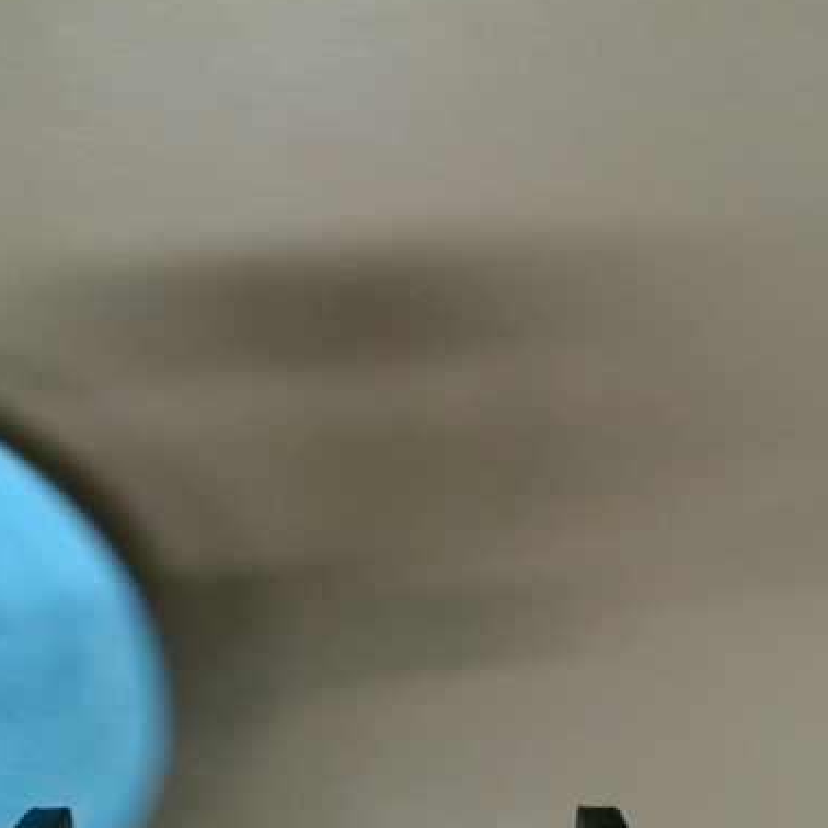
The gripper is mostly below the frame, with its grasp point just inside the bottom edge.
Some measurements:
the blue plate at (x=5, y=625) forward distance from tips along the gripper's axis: 8.7 cm
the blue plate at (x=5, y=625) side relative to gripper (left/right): left
